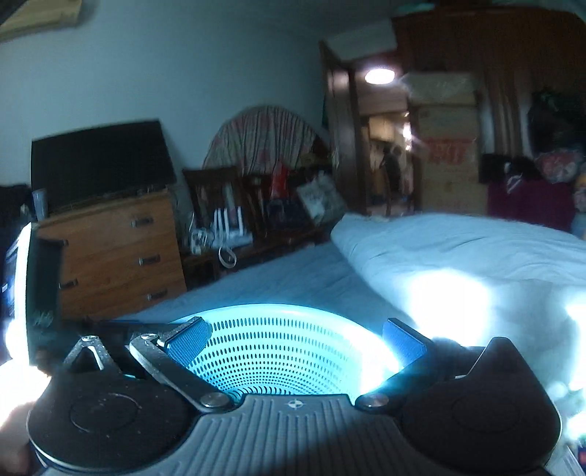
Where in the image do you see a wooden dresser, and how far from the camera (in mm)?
(110, 253), 1062 mm

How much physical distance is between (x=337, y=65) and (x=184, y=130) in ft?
5.56

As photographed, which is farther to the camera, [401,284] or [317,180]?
[317,180]

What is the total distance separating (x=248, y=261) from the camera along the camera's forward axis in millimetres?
1586

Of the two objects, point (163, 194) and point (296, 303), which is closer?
point (296, 303)

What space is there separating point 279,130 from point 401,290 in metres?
2.02

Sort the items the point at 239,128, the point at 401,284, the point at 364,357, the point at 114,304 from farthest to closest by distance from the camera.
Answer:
the point at 239,128 → the point at 114,304 → the point at 401,284 → the point at 364,357

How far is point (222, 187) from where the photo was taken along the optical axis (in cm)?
184.4

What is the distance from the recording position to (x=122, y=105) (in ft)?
4.18

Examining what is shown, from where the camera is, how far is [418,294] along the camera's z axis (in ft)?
1.72

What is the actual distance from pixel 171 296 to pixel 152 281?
13.6 centimetres

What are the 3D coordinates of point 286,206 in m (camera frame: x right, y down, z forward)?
(-0.080, -0.363, 2.130)

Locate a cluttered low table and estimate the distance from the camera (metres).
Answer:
(234, 238), 1.663 metres

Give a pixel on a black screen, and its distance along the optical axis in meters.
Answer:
(99,161), 1.156 meters

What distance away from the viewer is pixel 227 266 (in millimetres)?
1465

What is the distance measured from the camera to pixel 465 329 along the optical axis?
41.9cm

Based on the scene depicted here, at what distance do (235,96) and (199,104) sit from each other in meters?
0.34

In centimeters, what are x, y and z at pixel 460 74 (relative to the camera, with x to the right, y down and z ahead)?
(99.6, -109.1, 116.4)

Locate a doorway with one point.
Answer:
[385, 147]

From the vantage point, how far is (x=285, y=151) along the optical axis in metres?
2.27

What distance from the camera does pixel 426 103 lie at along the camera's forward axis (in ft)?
4.61
